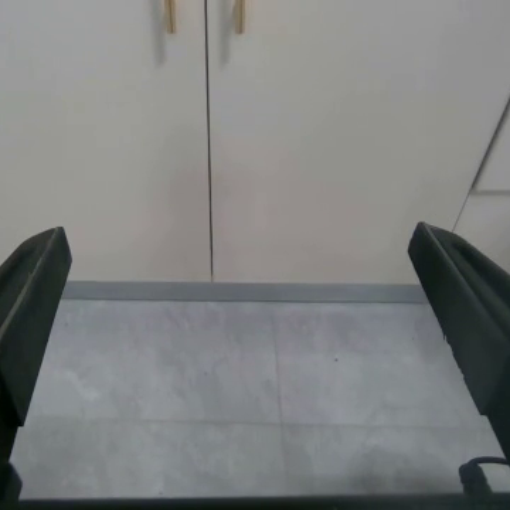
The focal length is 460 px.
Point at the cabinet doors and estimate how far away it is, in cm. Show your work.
Position in the image: (352, 128)
Opposite edges: (211, 141), (489, 141)
Size in the image = 489 - 211 = 278 px
Physical size ~ 41.3 cm
Depth = focal length * physical size / size in the image = 460 * 41.3 / 278 = 68.3 cm
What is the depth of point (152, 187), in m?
0.758
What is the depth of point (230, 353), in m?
0.924
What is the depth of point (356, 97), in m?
0.633
